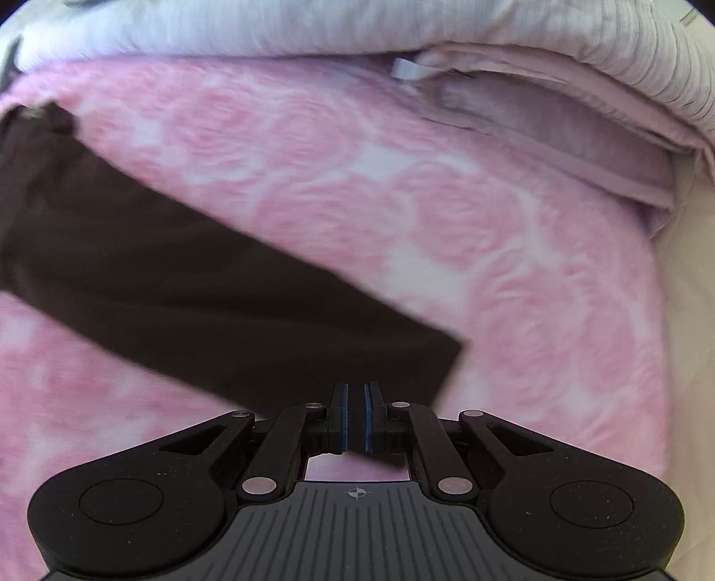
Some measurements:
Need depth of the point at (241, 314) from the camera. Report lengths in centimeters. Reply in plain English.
In this image, the depth of the point at (241, 314) is roughly 23.1 centimeters.
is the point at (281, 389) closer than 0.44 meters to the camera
yes
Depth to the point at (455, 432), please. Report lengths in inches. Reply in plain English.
From where the picture was taken, the point at (455, 432) is about 3.4 inches away.
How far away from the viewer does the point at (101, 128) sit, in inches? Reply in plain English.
In this image, the depth of the point at (101, 128) is roughly 10.6 inches.
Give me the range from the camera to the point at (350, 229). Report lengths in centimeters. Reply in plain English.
The depth of the point at (350, 229) is 26.9 centimeters.
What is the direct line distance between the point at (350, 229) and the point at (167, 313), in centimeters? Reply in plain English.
The vector from the point at (350, 229) to the point at (167, 313) has a length of 15.8 centimeters.
